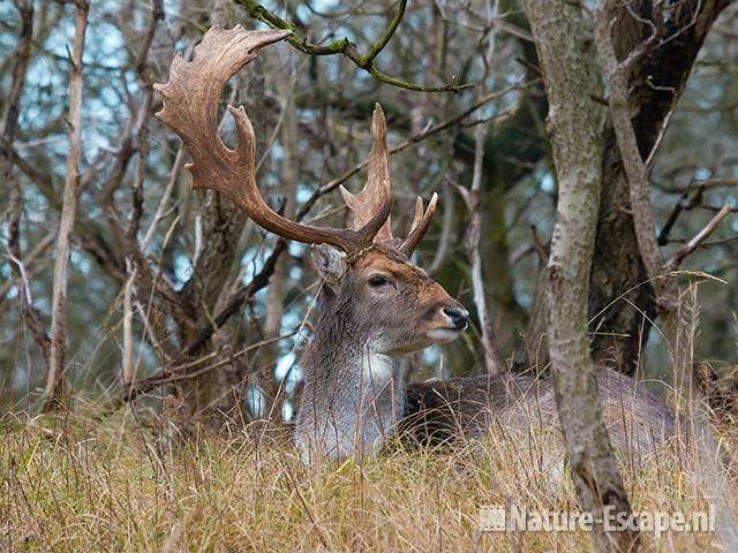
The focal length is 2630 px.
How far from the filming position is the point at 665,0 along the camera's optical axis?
589 inches

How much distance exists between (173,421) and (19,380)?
612 inches

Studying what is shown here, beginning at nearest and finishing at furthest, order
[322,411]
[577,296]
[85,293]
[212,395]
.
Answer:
[577,296]
[322,411]
[212,395]
[85,293]

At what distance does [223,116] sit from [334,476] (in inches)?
275

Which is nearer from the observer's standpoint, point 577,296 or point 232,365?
point 577,296

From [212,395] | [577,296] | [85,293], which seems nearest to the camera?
[577,296]

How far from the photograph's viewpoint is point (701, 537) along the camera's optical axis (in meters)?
8.89

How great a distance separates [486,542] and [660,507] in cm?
68

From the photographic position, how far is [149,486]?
11.2 metres

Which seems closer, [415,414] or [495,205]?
[415,414]

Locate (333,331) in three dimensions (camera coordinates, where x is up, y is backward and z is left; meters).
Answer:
(-0.30, -14.25, 0.19)

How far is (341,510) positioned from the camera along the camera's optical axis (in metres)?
9.96

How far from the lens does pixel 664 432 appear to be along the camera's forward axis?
12672 millimetres

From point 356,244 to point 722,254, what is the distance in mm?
20371

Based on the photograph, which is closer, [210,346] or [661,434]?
[661,434]

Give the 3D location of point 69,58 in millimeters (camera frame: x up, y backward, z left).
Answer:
(1336, -16109, 1830)

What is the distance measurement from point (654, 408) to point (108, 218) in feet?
26.1

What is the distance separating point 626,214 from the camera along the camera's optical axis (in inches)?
643

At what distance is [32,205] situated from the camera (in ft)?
90.3

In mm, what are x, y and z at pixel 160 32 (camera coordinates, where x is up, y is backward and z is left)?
(2154, -23266, 1838)

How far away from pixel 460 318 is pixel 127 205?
1505cm

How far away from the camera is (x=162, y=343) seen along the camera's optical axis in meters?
12.4

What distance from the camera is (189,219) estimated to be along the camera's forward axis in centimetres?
2303
